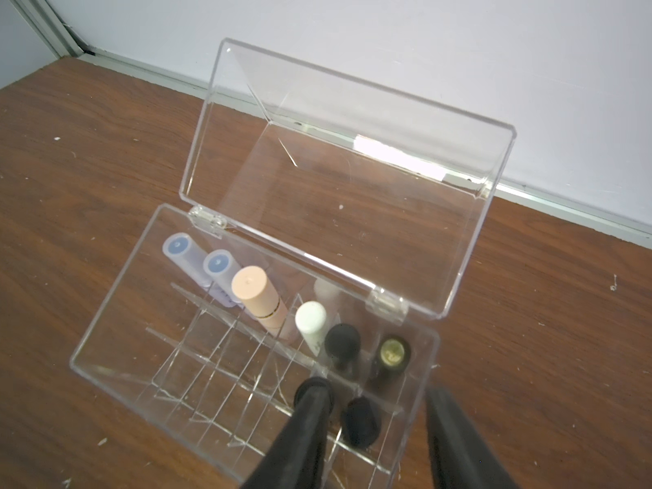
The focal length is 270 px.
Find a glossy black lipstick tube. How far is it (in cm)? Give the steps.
Location: (361, 424)
Edges: (341, 423), (381, 423)
Apparent size = 381 - 341 = 40 px
Actual size ≈ 2.1 cm
Depth = focal length × actual size / apparent size = 270 × 2.1 / 40 = 14.2 cm
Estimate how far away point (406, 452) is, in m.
0.194
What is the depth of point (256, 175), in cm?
33.8
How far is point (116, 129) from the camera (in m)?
0.366
